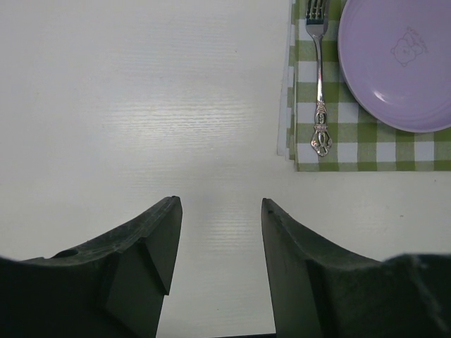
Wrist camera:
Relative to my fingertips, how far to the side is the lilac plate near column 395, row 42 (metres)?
right 0.200 metres
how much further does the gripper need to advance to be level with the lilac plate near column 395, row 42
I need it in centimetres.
24.5 centimetres
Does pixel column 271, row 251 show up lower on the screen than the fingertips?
yes
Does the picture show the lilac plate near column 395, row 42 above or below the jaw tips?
above
